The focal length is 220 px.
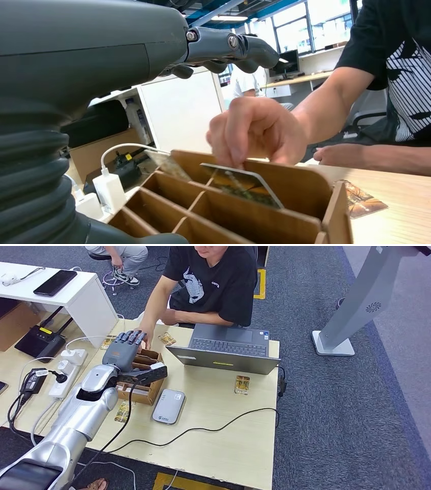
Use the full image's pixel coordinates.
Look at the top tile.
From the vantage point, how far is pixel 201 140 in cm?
47.4

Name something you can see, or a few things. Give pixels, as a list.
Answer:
- card (242, 185)
